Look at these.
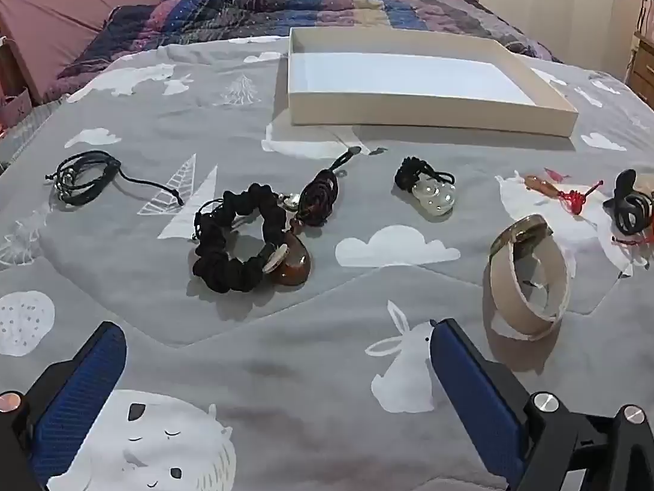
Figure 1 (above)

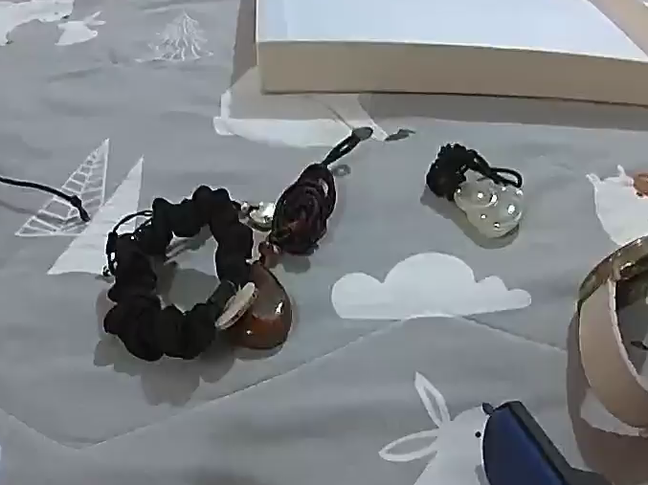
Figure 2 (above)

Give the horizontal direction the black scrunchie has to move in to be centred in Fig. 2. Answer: Right
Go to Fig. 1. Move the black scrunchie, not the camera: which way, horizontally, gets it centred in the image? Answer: Right
